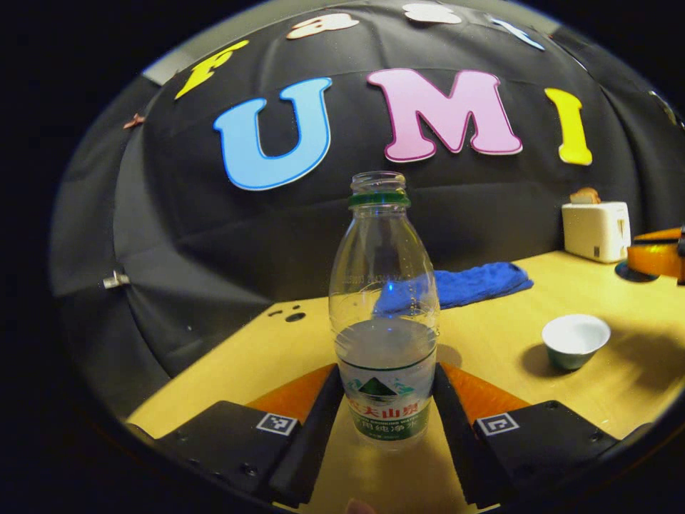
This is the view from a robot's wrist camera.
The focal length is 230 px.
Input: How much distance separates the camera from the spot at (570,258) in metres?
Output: 0.388 m.
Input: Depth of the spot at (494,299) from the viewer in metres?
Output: 0.358 m.
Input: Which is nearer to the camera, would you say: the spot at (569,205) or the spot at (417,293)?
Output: The spot at (417,293).
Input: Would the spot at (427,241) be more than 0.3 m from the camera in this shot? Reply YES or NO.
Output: YES.
